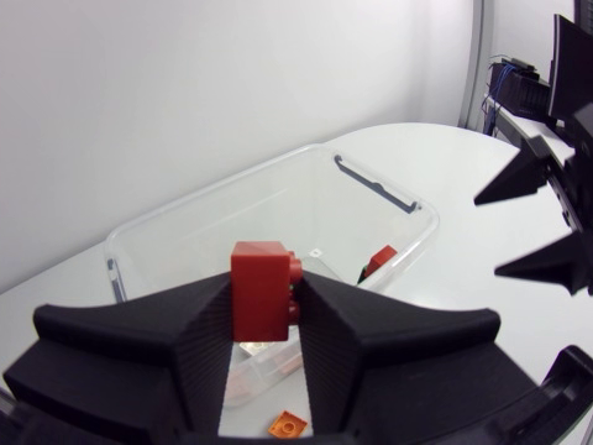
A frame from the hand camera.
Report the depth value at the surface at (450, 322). 0.043 m
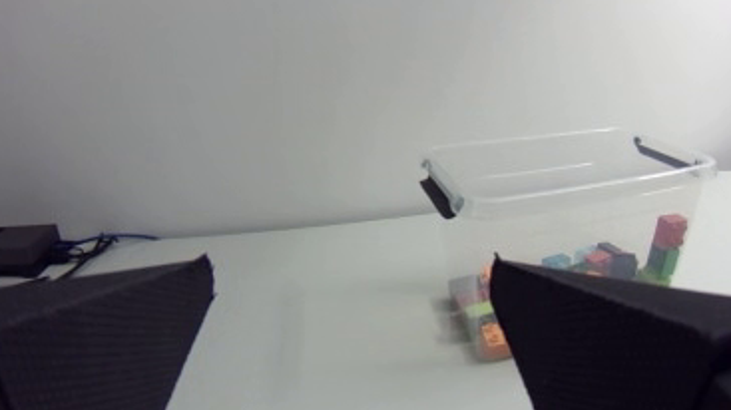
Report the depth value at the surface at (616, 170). 0.514 m
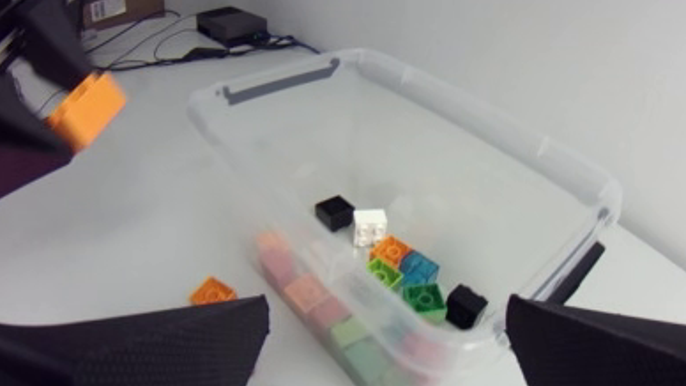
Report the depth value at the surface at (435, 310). 0.324 m
